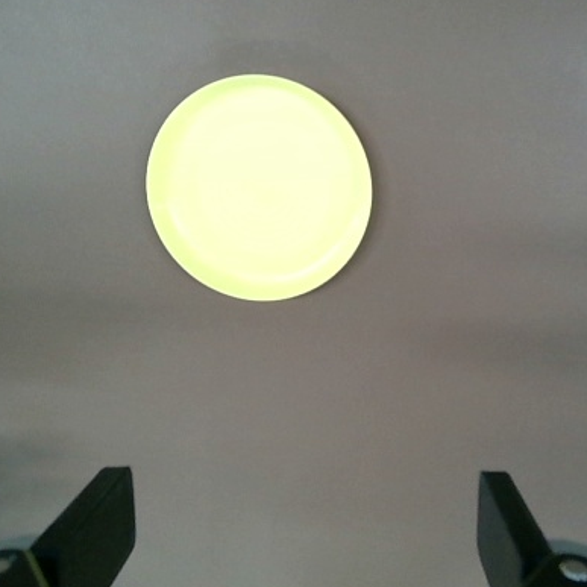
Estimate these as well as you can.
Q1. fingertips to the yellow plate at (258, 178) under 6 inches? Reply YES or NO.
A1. NO

